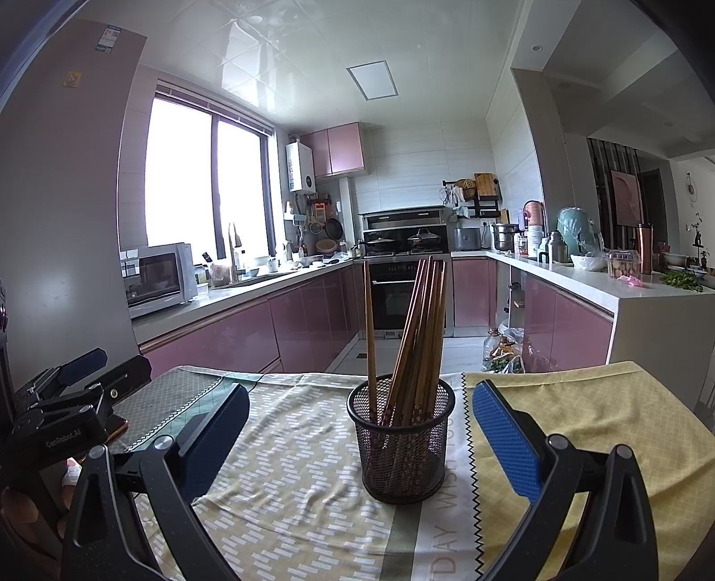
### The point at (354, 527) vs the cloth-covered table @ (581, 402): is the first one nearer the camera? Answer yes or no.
yes

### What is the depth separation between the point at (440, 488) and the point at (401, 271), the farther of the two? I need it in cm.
The point at (401, 271) is farther by 224.9 cm.

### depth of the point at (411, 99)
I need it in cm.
That's 196.5 cm.

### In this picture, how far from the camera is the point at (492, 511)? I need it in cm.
Maybe 16.8 cm.

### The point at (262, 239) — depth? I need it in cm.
Somewhere near 240.7 cm.

